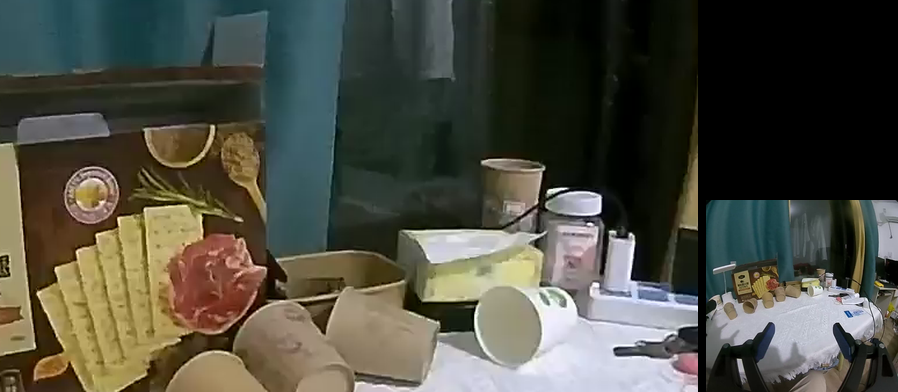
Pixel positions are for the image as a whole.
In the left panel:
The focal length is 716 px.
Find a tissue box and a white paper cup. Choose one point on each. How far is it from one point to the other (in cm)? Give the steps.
Tissue box: pixel (466, 262), depth ≈ 68.7 cm
White paper cup: pixel (524, 323), depth ≈ 62.9 cm
Difference across the image ≈ 7.1 cm
Depth difference = 68.7 − 62.9 = 5.8 cm
Straight-line distance = √(difference across the image² + depth difference²) = √(7.1² + 5.8²) = 9.2 cm
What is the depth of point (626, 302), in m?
0.740
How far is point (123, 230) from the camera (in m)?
0.509
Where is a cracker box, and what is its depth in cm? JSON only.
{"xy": [60, 251], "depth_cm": 48.3}
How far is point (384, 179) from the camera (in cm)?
157.6
